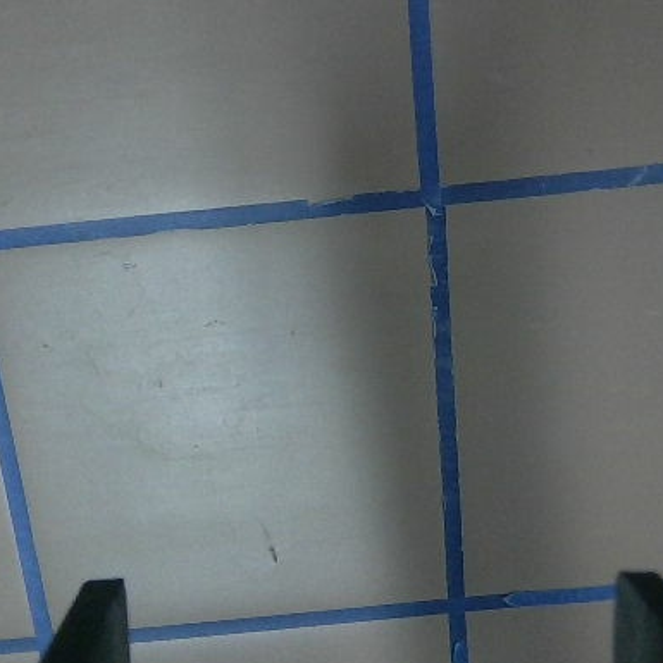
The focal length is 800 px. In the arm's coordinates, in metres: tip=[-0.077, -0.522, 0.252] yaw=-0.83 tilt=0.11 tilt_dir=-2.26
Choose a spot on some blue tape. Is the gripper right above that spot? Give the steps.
Blue tape: pixel (21, 505)
Going straight down, the gripper lands at: (323, 305)
Offset right in the picture ≈ -0.170 m
Offset up in the picture ≈ -0.112 m
Picture right, in the arm's axes = (cos(yaw), sin(yaw)) = (cos(-0.83), sin(-0.83)) = (0.675, -0.738)
Picture up, in the arm's axes = (-sin(yaw), cos(yaw)) = (0.738, 0.675)
Move = offset right × picture right + offset up × picture up = -0.170 × (0.675, -0.738) + (-0.112) × (0.738, 0.675) = (-0.197, 0.050) m
Target = tip + move = (-0.077, -0.522) + (-0.197, 0.050) = (-0.274, -0.472) m
Distance to move = √((-0.197)² + 0.050²) = 0.203 m
Lined up (within 0.02 m)? 0.203 ≥ 0.02, so no
